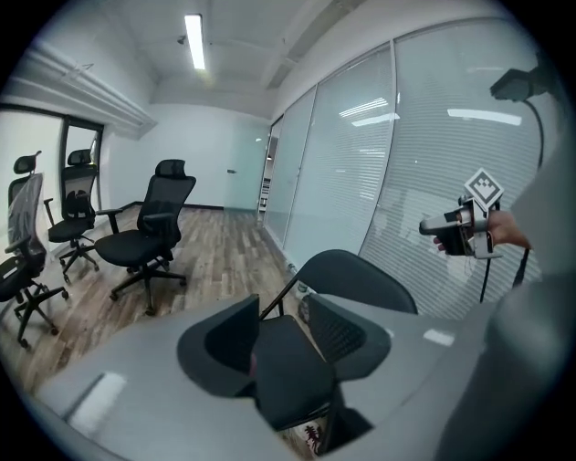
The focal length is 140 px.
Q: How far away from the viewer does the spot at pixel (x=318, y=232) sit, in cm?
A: I'd say 123.9 centimeters.
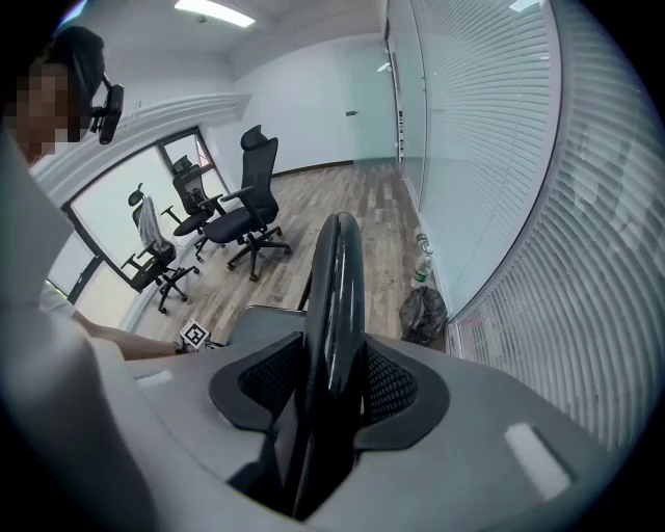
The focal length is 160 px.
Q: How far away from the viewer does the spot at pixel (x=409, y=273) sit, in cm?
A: I'd say 102.8 centimeters.
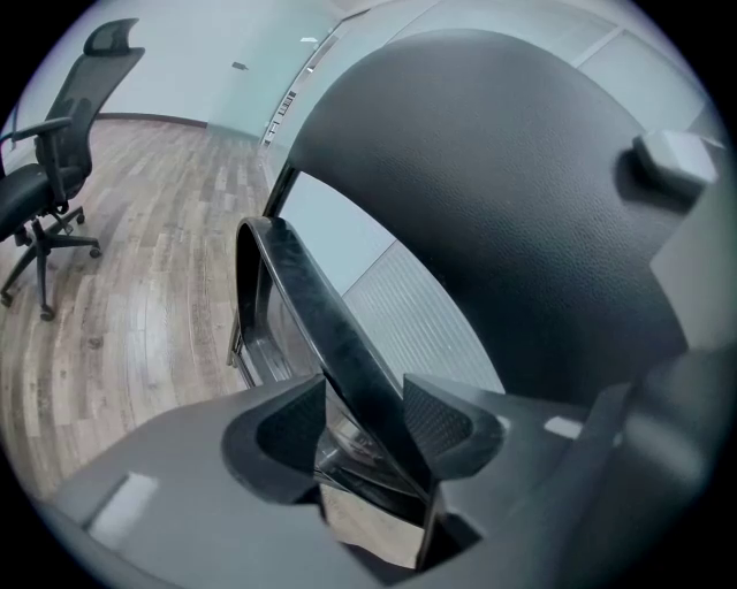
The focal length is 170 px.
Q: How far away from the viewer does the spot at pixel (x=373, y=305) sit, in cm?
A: I'd say 71.1 centimeters.
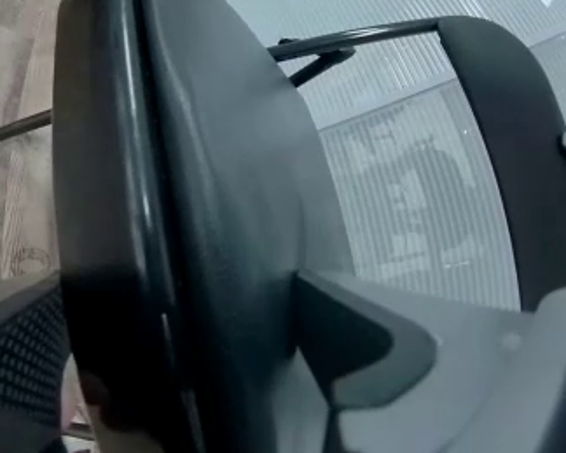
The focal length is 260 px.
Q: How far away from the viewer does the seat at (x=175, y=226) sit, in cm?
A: I'd say 8.7 centimeters.
